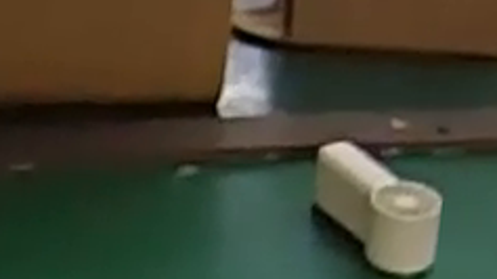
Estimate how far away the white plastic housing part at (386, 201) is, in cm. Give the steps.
Endpoints: (315, 176), (438, 245)
Physical span ≈ 8.3 cm
Span in pixels = √((438 - 315)² + (245 - 176)²) = 141 px
Focal length ≈ 1470 px
Distance = focal length × physical span / span in pixels = 1470 × 8.3 / 141 = 86.5 cm
